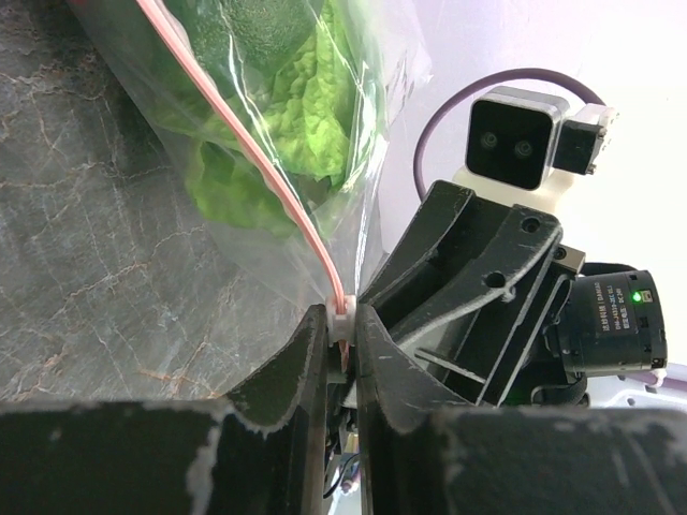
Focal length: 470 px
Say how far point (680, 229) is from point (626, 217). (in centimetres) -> Estimated: 6.9cm.
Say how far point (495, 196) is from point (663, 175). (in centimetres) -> Estimated: 50.4cm.
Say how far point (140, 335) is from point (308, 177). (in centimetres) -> Estimated: 9.2cm.
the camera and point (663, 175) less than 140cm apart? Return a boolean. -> true
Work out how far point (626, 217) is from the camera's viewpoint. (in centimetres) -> 62.3cm, roughly.
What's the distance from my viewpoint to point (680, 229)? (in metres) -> About 0.611m.
